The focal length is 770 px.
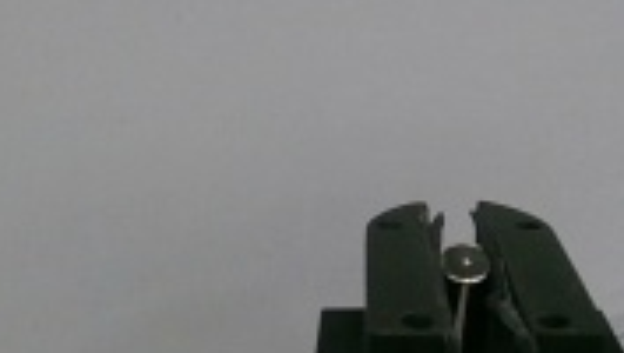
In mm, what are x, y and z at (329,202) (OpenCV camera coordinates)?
(5, 7, 189)

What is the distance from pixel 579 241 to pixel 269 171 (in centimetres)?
7.9

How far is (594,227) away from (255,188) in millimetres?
84

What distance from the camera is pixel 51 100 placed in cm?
22.3

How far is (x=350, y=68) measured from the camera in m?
0.226

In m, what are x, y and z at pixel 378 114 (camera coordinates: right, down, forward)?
(0.019, -0.017, 0.211)

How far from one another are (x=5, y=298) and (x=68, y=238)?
0.020 m

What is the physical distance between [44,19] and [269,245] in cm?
12.1

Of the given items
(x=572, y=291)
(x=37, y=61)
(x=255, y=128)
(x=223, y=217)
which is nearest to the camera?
(x=572, y=291)

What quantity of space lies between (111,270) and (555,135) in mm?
118

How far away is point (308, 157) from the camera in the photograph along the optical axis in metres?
0.201

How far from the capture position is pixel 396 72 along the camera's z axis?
22.4 cm

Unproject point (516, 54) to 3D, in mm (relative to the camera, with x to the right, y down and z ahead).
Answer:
(61, -36, 227)

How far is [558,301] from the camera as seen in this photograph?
8.1 centimetres

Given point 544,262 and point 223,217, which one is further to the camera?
point 223,217

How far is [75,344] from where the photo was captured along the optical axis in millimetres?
165

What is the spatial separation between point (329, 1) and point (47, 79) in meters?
0.089

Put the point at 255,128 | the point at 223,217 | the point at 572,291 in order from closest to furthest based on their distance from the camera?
the point at 572,291 < the point at 223,217 < the point at 255,128

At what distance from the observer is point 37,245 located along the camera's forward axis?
0.185m

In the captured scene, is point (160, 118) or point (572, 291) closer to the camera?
point (572, 291)

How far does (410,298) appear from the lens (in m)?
0.085

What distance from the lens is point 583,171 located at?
19.2 centimetres

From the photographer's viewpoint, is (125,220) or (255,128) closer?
(125,220)
